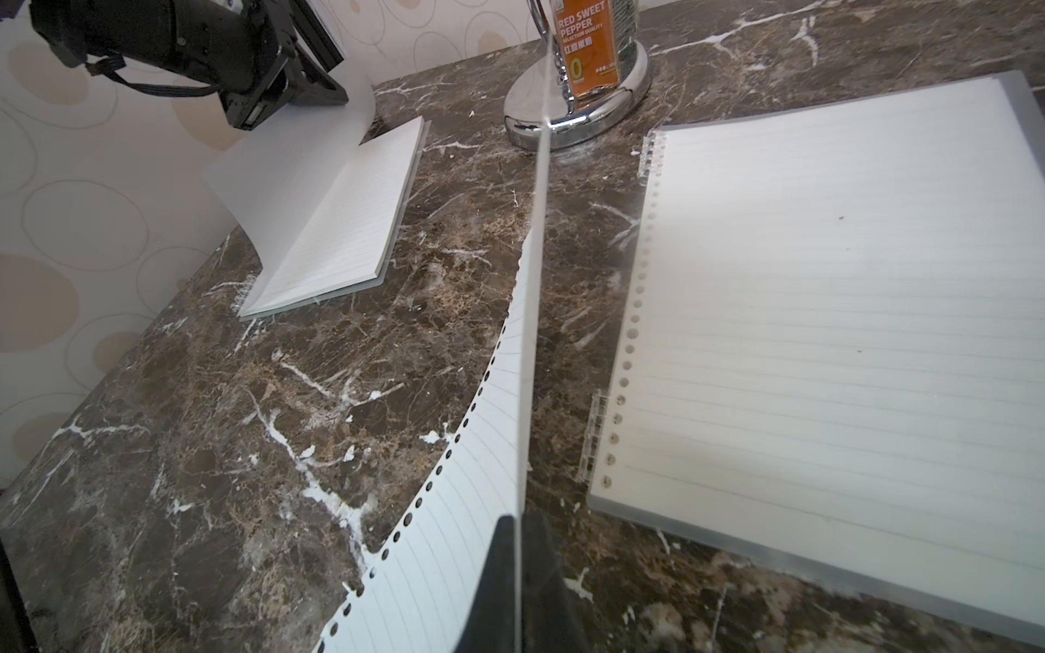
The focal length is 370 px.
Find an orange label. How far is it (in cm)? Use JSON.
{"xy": [593, 71], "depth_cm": 30.0}
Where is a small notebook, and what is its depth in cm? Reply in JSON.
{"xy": [825, 427], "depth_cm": 15.3}
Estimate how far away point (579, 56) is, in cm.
29.3
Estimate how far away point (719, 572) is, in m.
0.143
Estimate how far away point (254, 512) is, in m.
0.246
